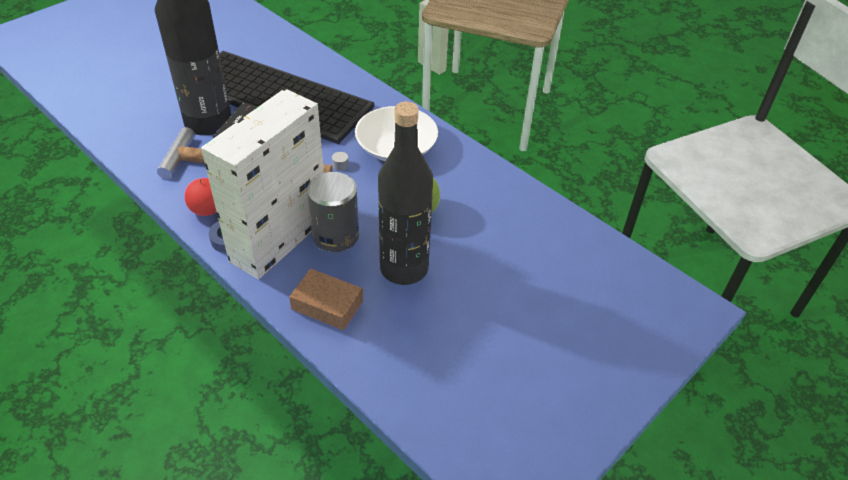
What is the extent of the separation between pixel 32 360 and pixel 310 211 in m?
1.33

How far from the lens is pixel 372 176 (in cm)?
129.6

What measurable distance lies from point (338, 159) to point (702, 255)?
59.72 inches

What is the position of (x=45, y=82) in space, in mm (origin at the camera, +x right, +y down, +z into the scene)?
(-740, -308, 1455)

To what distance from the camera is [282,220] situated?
1113 mm

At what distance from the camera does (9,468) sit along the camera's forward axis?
182.6cm

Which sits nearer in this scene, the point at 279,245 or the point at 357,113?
the point at 279,245

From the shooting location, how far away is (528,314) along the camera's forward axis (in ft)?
3.61

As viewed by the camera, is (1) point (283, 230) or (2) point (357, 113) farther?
(2) point (357, 113)

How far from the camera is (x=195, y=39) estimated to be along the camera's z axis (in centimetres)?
122.1

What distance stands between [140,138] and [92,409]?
0.93 m

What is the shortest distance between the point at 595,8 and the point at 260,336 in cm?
225.1

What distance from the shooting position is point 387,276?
44.52 inches

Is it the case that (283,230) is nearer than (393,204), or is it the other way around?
(393,204)

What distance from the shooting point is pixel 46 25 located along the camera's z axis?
1595mm

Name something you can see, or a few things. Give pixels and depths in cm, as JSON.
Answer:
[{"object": "can", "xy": [333, 211], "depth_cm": 110.1}]

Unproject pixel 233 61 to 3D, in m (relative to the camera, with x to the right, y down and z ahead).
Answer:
(-0.383, -0.359, 1.499)

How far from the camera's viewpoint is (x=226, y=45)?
156.2 centimetres
